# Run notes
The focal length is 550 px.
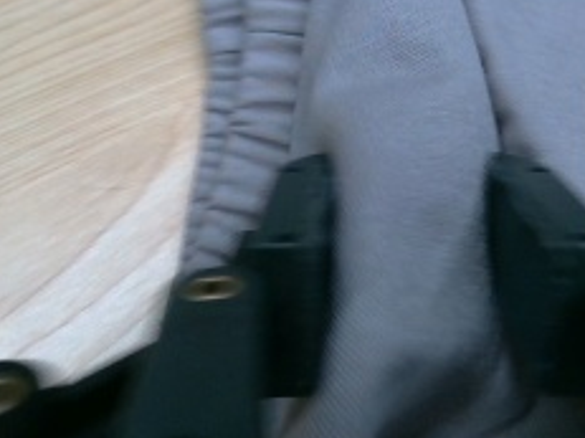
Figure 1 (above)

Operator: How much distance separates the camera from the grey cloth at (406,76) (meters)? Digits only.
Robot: 0.112
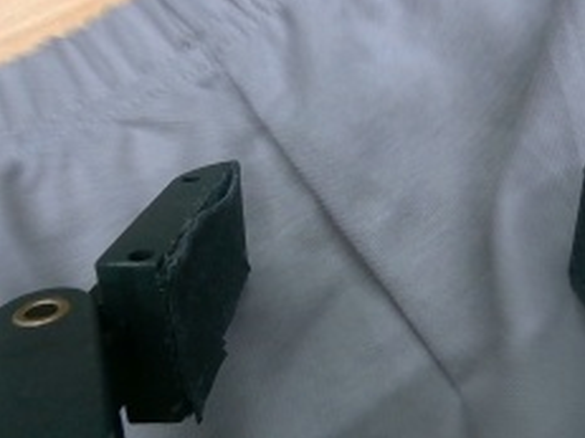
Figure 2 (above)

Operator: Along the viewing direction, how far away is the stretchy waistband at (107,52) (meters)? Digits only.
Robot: 0.157
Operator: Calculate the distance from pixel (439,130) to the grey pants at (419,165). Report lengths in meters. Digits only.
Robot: 0.010
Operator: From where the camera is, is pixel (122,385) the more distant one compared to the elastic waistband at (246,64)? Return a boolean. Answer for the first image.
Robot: false
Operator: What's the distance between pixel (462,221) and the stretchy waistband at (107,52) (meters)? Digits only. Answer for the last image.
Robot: 0.108
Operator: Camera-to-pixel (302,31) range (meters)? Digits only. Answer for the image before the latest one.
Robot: 0.143
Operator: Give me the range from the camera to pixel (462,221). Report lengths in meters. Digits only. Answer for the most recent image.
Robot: 0.105
